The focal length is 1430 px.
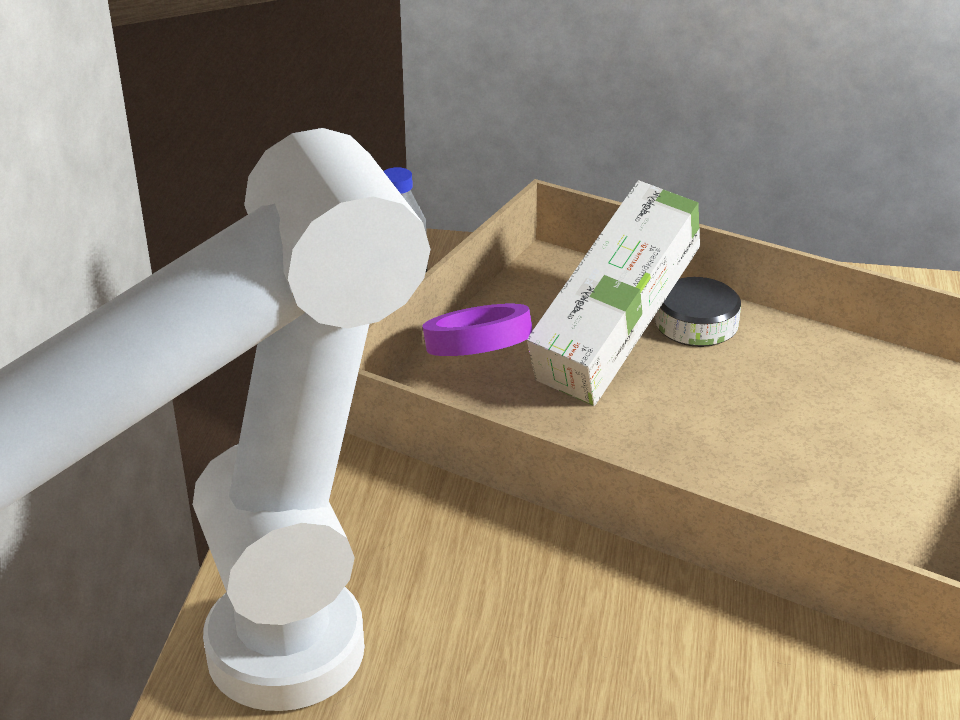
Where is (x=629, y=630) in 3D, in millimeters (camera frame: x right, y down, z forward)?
(118, 213, 1132)

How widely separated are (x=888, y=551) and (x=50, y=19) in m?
0.945

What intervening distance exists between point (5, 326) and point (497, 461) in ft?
1.678

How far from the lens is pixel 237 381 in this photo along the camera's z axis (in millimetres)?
2646

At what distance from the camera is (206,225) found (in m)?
3.113

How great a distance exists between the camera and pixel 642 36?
5.835 feet

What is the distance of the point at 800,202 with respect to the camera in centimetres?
187.4

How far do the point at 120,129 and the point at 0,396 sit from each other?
0.854m

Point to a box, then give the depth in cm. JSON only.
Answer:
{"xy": [615, 292], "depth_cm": 134.9}

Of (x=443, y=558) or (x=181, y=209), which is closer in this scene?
(x=443, y=558)

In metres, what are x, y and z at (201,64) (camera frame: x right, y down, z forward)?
(-0.739, -0.784, 3.805)

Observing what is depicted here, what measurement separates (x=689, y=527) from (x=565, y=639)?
14.2 centimetres

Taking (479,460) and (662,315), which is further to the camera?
(662,315)

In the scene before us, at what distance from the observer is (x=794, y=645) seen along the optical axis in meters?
1.118

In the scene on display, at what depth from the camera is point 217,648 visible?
3.514ft

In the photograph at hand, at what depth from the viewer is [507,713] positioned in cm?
106.4

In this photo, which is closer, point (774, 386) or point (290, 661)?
point (290, 661)

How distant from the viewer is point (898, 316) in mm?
1428
